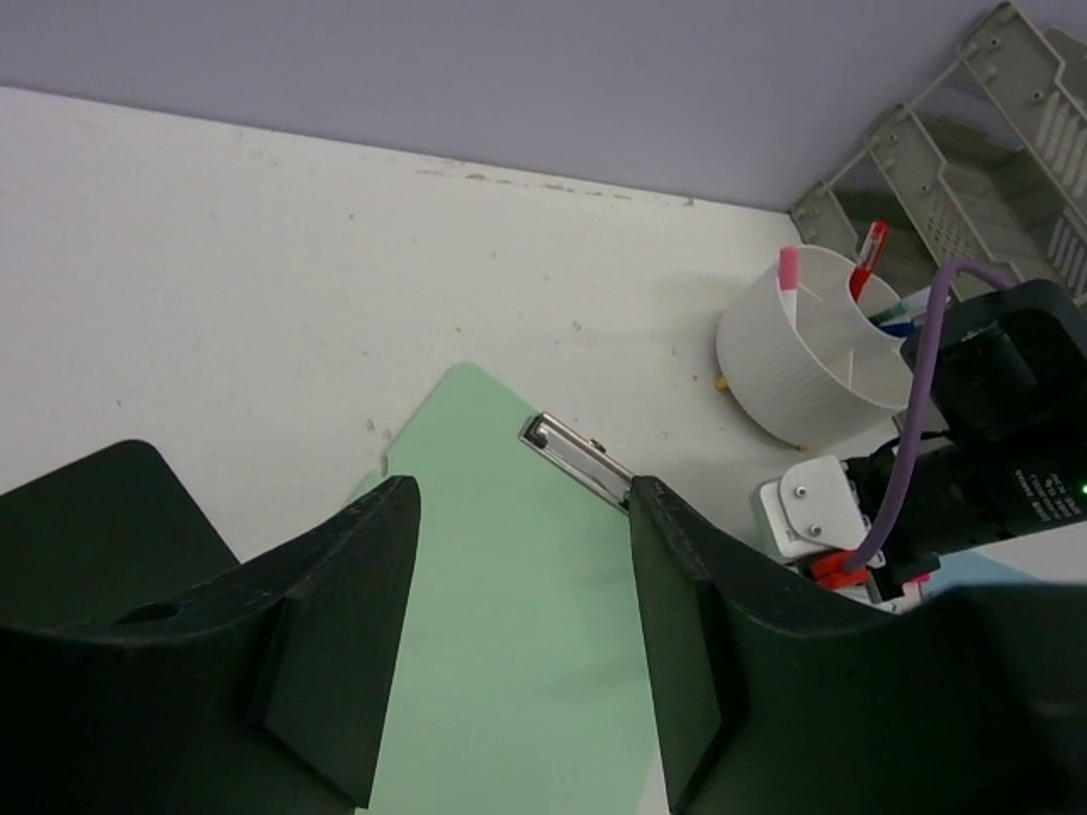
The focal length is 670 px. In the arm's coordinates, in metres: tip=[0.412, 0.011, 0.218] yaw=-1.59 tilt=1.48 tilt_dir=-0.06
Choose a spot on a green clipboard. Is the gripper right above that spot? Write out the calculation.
Green clipboard: pixel (522, 705)
Where the gripper would land: (342, 683)
Gap right in the picture ≈ 0.094 m
Gap up in the picture ≈ -0.003 m
Picture right, in the arm's axes = (cos(yaw), sin(yaw)) = (cos(-1.59), sin(-1.59)) = (-0.019, -1.000)
Picture up, in the arm's axes = (-sin(yaw), cos(yaw)) = (1.000, -0.019)
Move = gap right × picture right + gap up × picture up = 0.094 × (-0.019, -1.000) + (-0.003) × (1.000, -0.019) = (-0.005, -0.094) m
New position = tip + move = (0.412, 0.011) + (-0.005, -0.094) = (0.407, -0.083) m
Length of the move = √((-0.005)² + (-0.094)²) = 0.094 m
Lined up (within 0.02 m)? 0.094 ≥ 0.02, so no
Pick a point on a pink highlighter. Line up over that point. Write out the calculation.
Pink highlighter: pixel (790, 258)
Where the gripper would land: (342, 683)
Gap right in the picture ≈ 0.249 m
Gap up in the picture ≈ 0.288 m
Picture right, in the arm's axes = (cos(yaw), sin(yaw)) = (cos(-1.59), sin(-1.59)) = (-0.019, -1.000)
Picture up, in the arm's axes = (-sin(yaw), cos(yaw)) = (1.000, -0.019)
Move = gap right × picture right + gap up × picture up = 0.249 × (-0.019, -1.000) + 0.288 × (1.000, -0.019) = (0.283, -0.254) m
New position = tip + move = (0.412, 0.011) + (0.283, -0.254) = (0.695, -0.243) m
Length of the move = √(0.283² + (-0.254)²) = 0.380 m
Lined up already (within 0.02 m)? 0.380 ≥ 0.02, so no
